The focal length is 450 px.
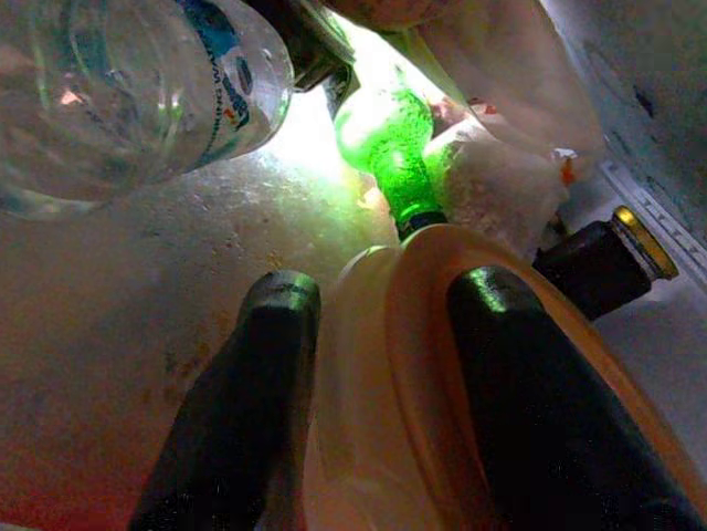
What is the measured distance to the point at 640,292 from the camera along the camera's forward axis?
0.365m

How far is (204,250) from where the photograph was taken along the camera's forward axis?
17.0 centimetres

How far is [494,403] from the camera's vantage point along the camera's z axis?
2.82 inches

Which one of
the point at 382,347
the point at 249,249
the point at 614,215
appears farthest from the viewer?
the point at 614,215

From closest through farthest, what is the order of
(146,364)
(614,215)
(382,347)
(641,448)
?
(641,448) < (382,347) < (146,364) < (614,215)

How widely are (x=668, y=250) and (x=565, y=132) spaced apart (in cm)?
20.9

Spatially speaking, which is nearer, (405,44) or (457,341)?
(457,341)

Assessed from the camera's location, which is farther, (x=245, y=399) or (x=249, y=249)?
(x=249, y=249)

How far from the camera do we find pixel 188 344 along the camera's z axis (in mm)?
142

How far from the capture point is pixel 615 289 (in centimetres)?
36.7

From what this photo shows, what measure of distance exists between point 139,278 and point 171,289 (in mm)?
11

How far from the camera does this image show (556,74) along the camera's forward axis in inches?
10.63

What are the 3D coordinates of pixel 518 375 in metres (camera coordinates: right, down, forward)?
(0.025, 0.017, 0.068)

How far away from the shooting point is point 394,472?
7.8 centimetres

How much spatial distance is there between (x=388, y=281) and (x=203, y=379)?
0.046 m

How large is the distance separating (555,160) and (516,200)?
4.8cm

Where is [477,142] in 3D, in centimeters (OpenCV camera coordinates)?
(8.0, -7.7, 28.9)

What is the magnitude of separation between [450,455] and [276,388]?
0.033 metres

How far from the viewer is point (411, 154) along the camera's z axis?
0.299 meters

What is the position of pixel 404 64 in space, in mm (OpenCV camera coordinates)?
(34, -133, 302)

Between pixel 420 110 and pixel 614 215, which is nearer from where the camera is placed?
pixel 420 110

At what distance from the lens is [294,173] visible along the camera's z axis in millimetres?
256

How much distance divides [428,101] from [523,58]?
70 mm
